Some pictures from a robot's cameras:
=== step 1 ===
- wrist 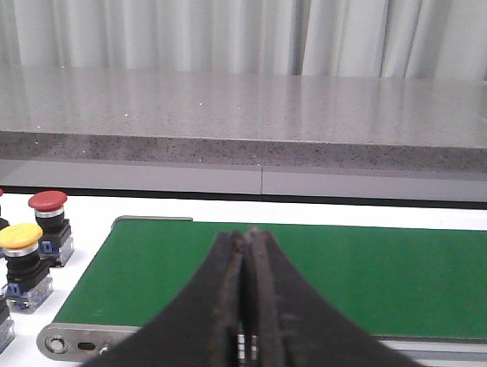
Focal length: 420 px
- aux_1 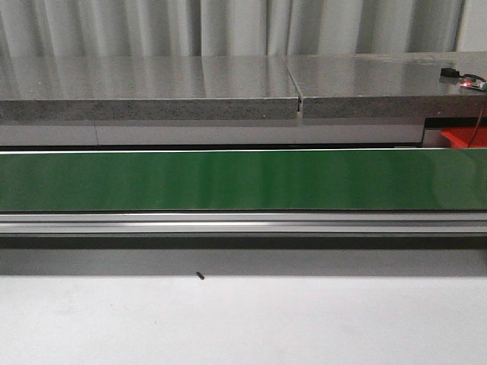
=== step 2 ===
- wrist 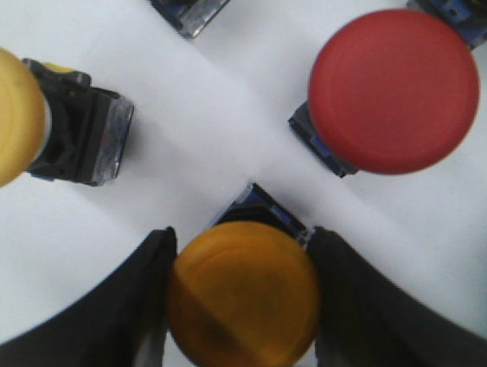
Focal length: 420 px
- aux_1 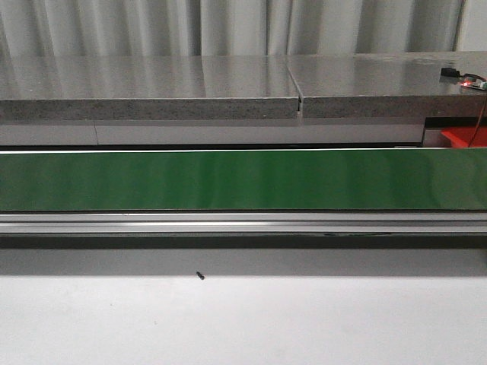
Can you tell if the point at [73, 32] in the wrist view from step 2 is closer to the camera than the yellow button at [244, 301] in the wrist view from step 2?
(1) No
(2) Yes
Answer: 1
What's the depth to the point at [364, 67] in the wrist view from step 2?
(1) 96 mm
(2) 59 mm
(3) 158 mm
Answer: 1
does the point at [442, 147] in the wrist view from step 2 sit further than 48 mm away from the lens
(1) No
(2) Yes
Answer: 2
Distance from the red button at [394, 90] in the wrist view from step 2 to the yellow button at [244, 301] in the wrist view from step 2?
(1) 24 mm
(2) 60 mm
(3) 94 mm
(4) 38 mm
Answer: 2
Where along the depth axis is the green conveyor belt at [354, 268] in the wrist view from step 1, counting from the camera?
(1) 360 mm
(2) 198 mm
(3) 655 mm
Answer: 1
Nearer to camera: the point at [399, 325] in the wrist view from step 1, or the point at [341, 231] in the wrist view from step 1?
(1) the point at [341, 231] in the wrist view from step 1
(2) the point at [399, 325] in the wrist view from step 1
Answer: 2
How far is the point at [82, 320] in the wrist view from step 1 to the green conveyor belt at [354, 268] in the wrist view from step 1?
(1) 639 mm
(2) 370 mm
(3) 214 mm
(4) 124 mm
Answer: 3
